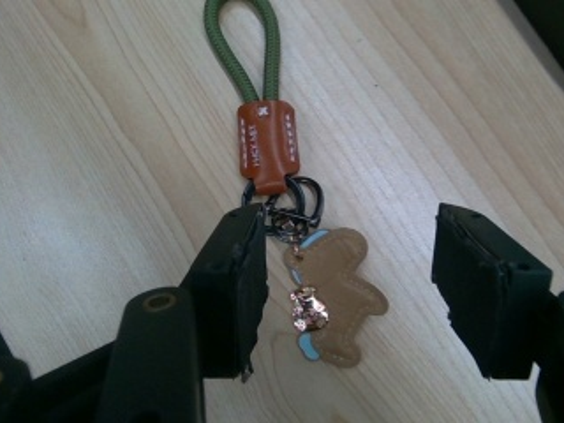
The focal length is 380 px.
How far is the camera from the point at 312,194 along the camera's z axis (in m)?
0.172

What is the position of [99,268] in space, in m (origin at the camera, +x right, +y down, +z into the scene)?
(-0.080, 0.025, 0.176)

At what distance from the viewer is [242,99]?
0.180 m

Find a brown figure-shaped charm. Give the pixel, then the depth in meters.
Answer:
(333, 284), 0.162 meters

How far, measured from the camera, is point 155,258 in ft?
0.573

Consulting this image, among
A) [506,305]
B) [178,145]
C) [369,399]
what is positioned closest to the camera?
[506,305]

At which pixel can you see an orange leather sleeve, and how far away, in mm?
(267, 145), 163 mm

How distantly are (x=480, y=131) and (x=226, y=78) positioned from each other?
12.1 cm

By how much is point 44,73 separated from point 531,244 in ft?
0.780

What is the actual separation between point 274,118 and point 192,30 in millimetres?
65

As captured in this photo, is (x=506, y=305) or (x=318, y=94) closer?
(x=506, y=305)

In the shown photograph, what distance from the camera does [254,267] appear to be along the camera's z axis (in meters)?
0.084

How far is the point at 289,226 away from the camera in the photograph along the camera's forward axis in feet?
0.541

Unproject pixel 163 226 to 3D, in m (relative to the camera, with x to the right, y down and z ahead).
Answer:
(-0.052, 0.007, 0.176)

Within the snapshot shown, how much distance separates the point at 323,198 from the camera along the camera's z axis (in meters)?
0.165

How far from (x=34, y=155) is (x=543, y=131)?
23.5 centimetres

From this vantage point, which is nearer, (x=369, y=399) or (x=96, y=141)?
(x=369, y=399)

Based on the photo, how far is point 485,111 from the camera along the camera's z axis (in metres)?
0.170

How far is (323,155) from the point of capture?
6.84 inches
